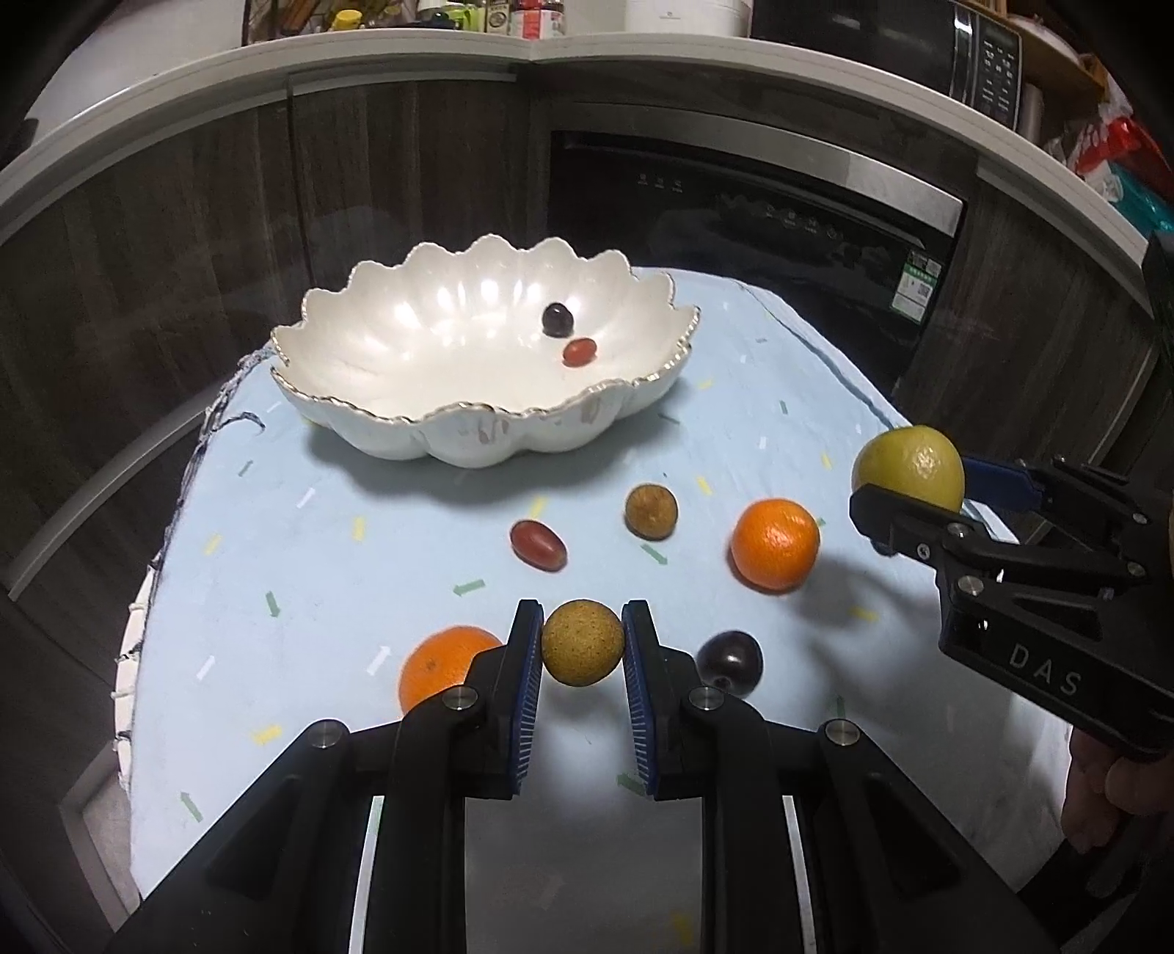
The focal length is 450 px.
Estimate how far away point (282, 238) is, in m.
0.374
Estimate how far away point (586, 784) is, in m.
0.143
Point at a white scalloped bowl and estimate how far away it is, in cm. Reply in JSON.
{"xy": [434, 356], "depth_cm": 33.1}
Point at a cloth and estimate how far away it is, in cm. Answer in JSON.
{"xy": [312, 561], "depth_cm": 20.0}
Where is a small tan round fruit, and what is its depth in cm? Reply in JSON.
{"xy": [580, 634], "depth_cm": 10.7}
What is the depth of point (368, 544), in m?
0.212
